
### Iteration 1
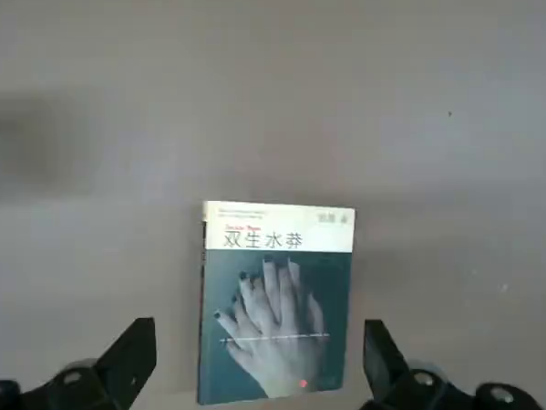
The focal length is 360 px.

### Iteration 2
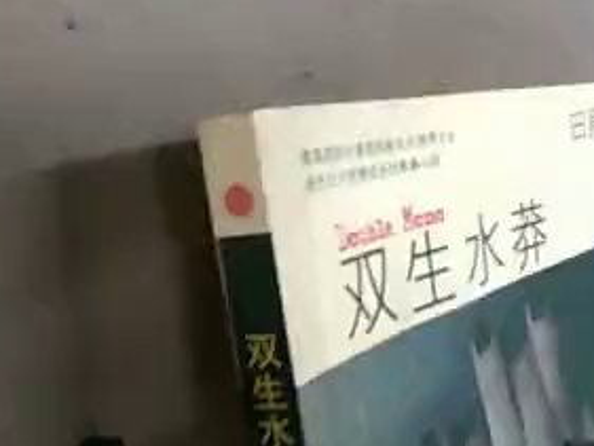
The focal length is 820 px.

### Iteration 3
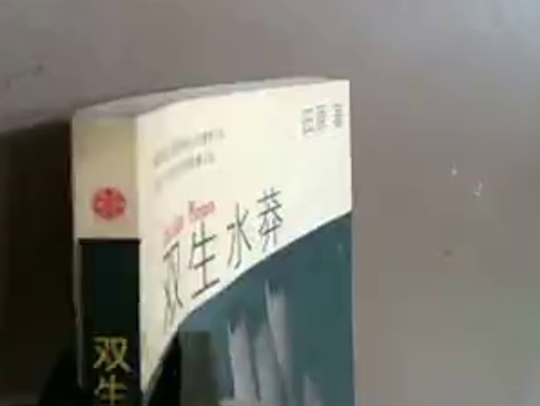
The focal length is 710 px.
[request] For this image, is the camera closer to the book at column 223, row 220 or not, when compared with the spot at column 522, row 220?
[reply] yes
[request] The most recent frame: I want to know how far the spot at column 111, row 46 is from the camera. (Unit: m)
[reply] 0.185 meters
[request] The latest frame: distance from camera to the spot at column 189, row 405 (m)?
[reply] 0.120 meters
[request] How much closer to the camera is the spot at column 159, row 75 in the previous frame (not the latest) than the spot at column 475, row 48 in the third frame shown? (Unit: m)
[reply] 0.250 meters
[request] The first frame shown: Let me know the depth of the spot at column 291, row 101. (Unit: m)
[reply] 0.397 meters
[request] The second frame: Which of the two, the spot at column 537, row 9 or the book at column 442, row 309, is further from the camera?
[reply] the spot at column 537, row 9
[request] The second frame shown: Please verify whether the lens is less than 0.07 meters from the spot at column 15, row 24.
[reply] no
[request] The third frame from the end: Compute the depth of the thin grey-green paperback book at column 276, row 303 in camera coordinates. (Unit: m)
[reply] 0.384 meters
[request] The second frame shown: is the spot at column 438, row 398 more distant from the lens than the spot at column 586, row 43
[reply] no
